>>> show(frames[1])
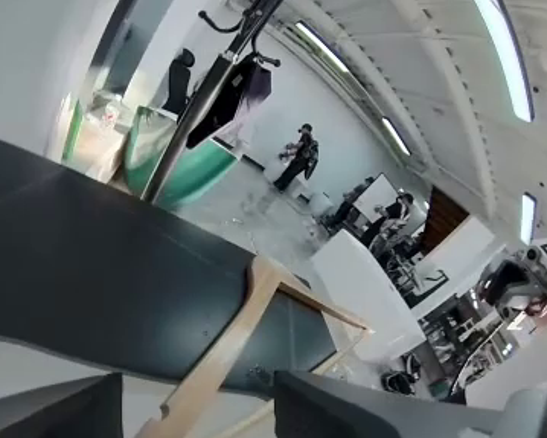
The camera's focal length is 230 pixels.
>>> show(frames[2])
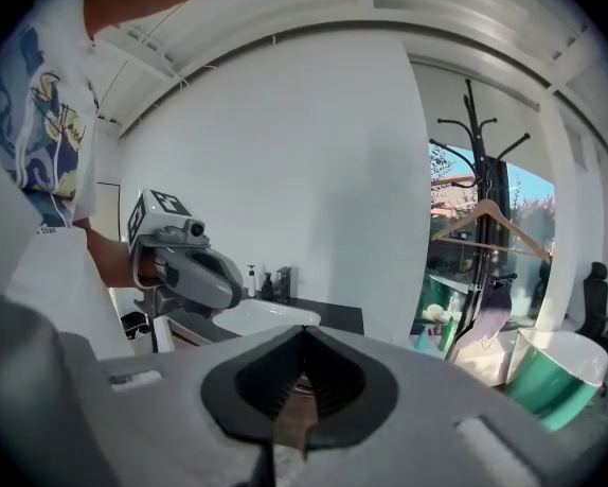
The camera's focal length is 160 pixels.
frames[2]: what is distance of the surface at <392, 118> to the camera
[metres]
0.62

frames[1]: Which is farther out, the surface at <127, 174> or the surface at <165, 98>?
surface at <165, 98>

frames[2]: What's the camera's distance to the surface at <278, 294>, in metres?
0.80

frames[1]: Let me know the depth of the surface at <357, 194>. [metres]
4.94

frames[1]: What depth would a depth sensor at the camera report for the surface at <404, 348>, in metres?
2.20

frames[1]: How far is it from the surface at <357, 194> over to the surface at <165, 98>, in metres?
3.99

